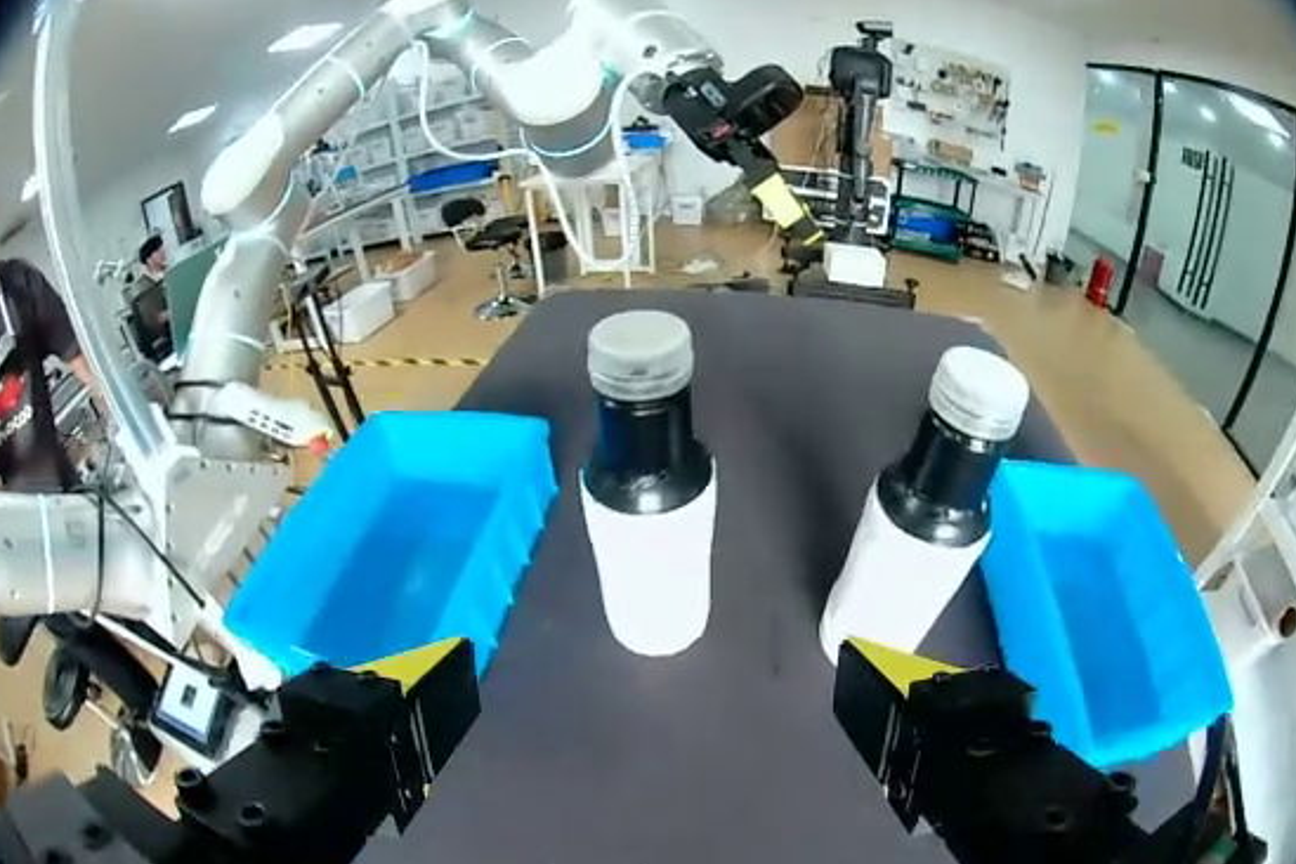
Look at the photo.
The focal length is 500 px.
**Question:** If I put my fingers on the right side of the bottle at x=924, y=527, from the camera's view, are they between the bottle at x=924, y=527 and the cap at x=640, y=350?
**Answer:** no

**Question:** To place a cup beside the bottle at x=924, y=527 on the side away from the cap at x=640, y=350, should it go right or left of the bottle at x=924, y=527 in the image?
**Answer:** right

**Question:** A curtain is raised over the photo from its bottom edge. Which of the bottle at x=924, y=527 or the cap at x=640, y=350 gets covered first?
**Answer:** the bottle

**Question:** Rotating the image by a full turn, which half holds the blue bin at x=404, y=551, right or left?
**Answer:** left

